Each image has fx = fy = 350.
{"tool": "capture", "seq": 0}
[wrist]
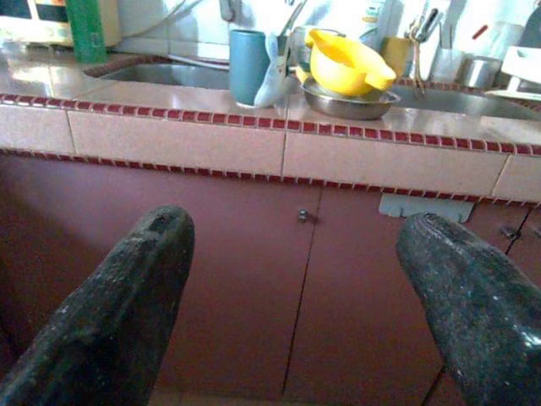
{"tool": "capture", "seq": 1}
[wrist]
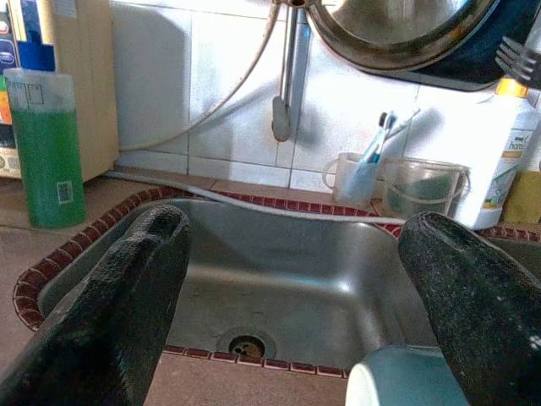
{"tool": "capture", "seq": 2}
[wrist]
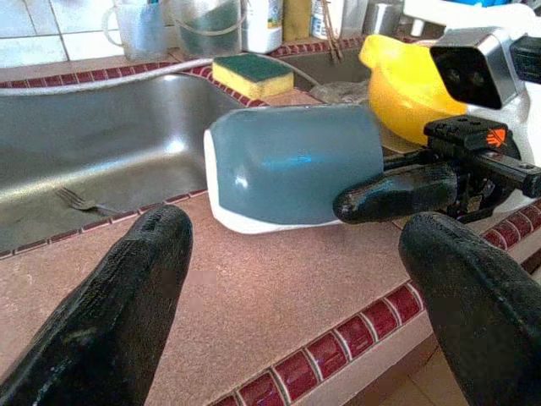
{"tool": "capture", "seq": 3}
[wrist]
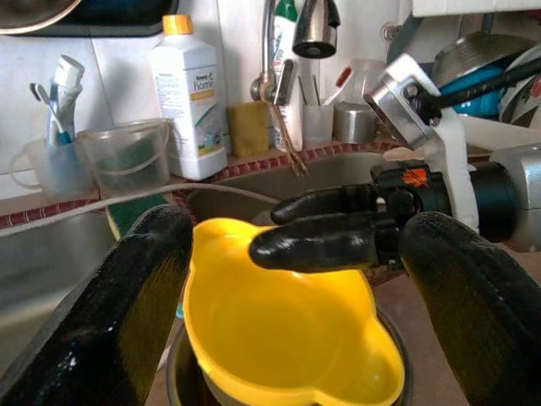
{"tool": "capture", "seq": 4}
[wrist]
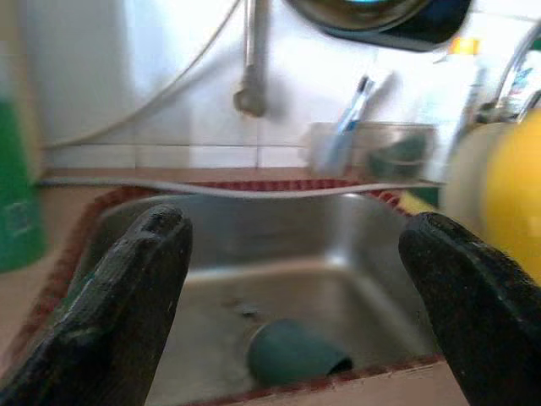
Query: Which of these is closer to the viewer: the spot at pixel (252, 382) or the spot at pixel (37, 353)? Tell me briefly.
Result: The spot at pixel (37, 353).
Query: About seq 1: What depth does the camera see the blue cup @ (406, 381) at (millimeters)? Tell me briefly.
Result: Close to 157 mm.
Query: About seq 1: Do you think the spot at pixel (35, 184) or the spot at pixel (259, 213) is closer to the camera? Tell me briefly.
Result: I'd say the spot at pixel (35, 184).
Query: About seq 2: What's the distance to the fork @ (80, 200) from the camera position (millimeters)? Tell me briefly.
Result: Somewhere near 500 mm.
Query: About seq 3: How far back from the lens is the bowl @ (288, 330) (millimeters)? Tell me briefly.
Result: About 209 mm.
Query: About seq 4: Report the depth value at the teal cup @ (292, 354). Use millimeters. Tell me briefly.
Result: Estimated at 353 mm.
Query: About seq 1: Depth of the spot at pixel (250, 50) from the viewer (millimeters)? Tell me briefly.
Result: It's 546 mm away.
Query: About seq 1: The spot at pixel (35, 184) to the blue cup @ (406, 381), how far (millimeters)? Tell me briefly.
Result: ~398 mm
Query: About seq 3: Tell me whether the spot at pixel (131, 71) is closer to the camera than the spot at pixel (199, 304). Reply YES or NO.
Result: NO
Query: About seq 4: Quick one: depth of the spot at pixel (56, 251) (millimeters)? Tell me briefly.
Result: The camera is 307 mm from the spot at pixel (56, 251).
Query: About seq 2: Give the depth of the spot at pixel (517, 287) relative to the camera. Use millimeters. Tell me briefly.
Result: Roughly 66 mm from the viewpoint.
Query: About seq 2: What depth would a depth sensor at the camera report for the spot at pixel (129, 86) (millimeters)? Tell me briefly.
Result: I'd say 493 mm.
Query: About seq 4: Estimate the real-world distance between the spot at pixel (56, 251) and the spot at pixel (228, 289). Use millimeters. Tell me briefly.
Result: Looks like 260 mm.
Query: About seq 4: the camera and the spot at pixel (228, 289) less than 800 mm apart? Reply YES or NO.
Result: YES
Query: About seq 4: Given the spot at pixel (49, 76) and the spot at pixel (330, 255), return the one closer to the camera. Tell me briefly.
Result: I'd say the spot at pixel (49, 76).
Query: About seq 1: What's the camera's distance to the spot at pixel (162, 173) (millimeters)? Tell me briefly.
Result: 612 mm from the camera.
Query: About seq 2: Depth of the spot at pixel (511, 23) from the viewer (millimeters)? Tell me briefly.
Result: It's roughly 162 mm from the lens.
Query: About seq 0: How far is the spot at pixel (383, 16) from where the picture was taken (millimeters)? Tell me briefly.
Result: The depth is 857 mm.
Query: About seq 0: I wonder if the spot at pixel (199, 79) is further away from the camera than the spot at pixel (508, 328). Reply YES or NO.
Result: YES
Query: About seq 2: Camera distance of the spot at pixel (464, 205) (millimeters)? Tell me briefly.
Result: It's about 196 mm away.
